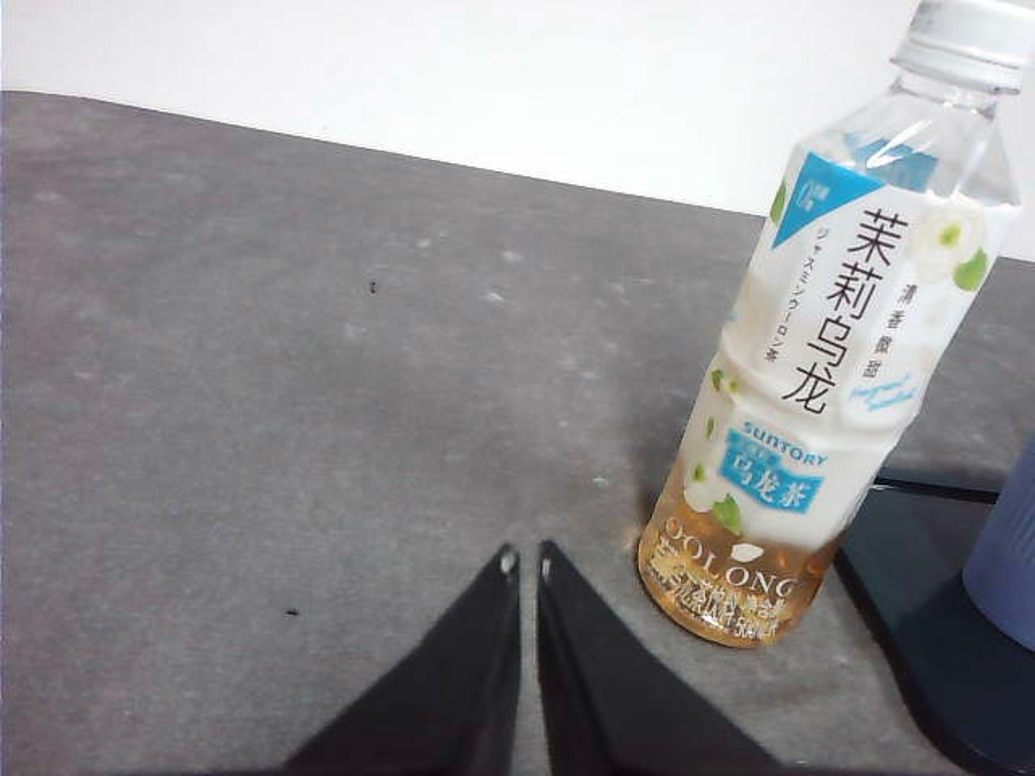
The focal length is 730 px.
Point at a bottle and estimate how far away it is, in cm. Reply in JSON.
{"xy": [815, 338], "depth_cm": 20.6}
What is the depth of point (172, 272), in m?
0.42
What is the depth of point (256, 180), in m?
0.56
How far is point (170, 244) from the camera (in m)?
0.45
